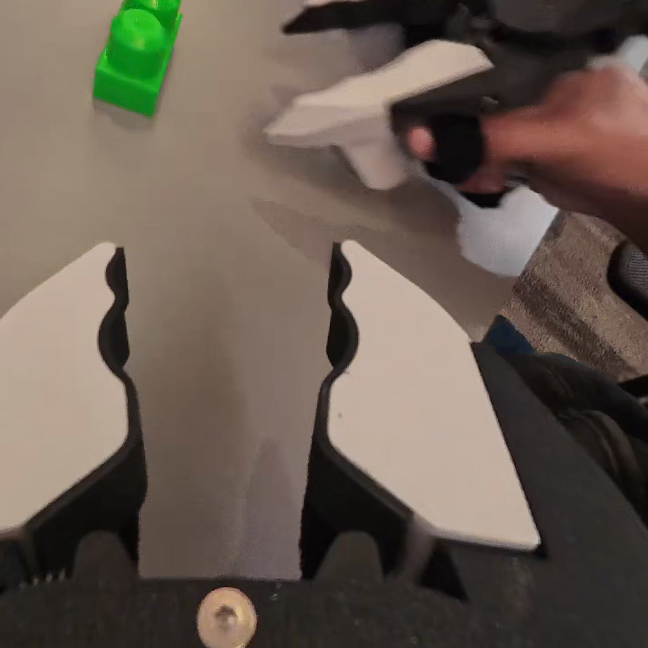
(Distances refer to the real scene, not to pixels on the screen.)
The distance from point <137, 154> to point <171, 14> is 7.4 cm.
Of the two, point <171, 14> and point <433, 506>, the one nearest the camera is point <433, 506>.
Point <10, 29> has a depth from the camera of 21.0 cm.
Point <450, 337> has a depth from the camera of 9.9 cm.
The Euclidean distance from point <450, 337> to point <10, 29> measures 26.1 cm.
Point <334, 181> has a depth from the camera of 27.5 cm.
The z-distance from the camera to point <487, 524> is 6.9 cm.
